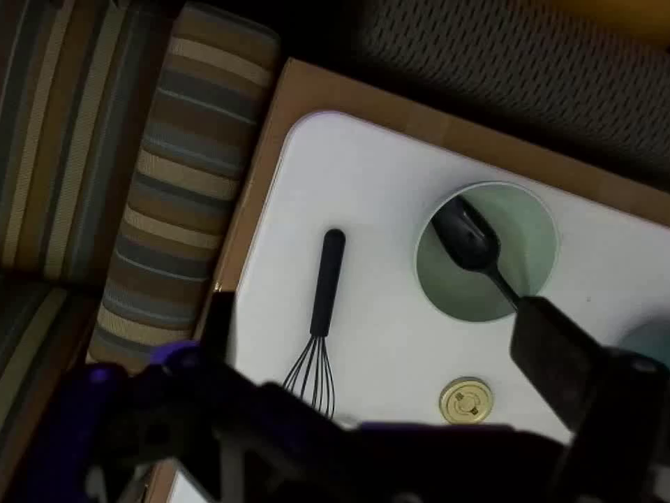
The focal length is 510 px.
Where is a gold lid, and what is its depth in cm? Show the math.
Pixel: (465, 399)
Opposite edges: (440, 400), (493, 400)
Apparent span = 493 − 440 = 53 px
True span ≈ 6.7 cm
Depth = focal length × true span ÷ apparent span = 510 × 6.7 ÷ 53 = 64.5 cm
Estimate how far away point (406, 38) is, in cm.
59.1
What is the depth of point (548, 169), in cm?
61.9
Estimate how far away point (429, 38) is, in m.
0.59
